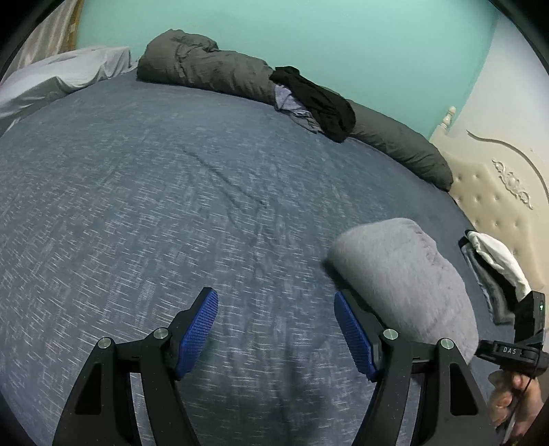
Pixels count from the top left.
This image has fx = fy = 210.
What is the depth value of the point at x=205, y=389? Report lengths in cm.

12.4 centimeters

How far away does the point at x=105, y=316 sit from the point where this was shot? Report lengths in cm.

12.2 centimeters

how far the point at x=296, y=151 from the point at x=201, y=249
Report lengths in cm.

37.7 centimeters

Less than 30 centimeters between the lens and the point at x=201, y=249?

yes

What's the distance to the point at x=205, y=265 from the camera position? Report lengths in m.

0.206 meters

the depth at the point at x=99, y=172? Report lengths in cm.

21.3 centimeters

